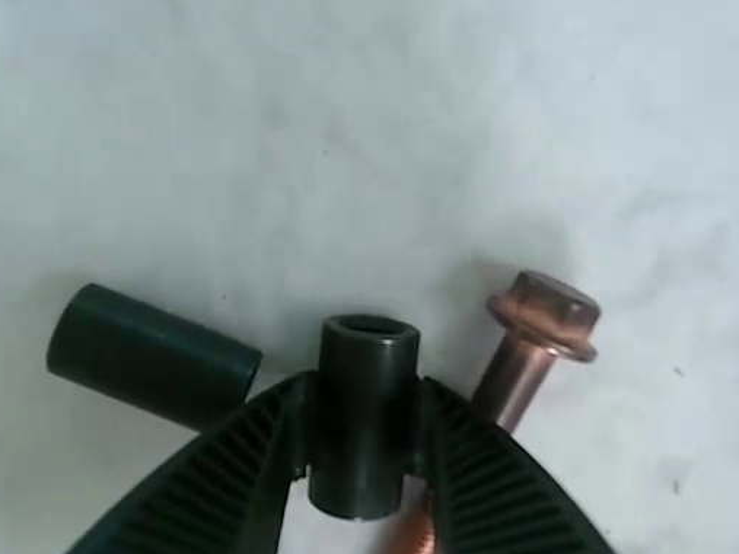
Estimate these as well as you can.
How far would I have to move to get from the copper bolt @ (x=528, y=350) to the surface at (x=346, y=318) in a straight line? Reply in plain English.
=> approx 0.038 m
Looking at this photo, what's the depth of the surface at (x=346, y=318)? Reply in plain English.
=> Somewhere near 0.138 m.
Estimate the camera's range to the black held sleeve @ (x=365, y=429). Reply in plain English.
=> Somewhere near 0.126 m.
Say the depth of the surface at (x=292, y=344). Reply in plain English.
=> Looks like 0.144 m.
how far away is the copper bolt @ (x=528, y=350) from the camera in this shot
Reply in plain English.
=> It's roughly 0.128 m from the lens.
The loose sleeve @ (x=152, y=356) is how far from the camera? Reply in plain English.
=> About 0.132 m from the camera.
